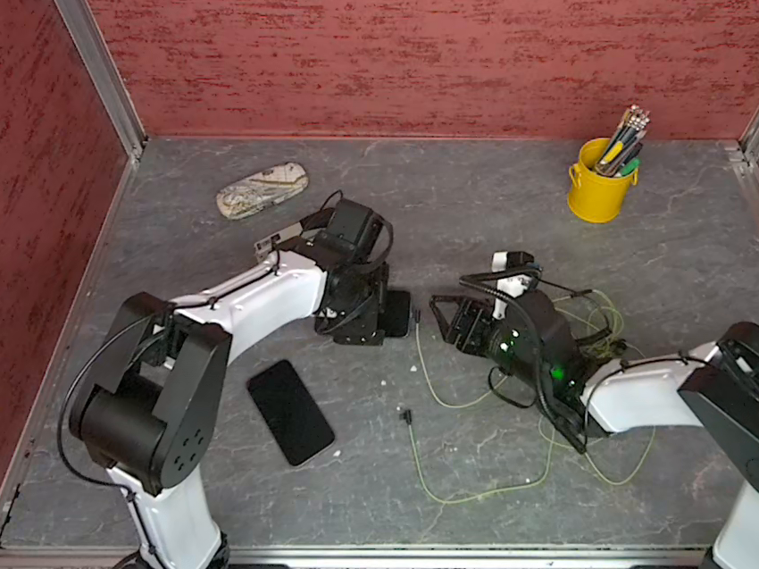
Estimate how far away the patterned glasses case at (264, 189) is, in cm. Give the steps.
Endpoints: (219, 208), (308, 170)
True size: about 16.5 cm
Size in the image = sqrt((308 - 219)^2 + (208 - 170)^2) = 97 px
Focal length: about 650 px
Distance = focal length * true size / size in the image = 650 * 16.5 / 97 = 110.6 cm
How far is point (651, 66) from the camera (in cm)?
113.3
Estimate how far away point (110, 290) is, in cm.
102.2
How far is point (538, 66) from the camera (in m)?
1.134
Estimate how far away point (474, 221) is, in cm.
112.5
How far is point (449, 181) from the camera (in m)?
1.183
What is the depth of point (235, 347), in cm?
54.9
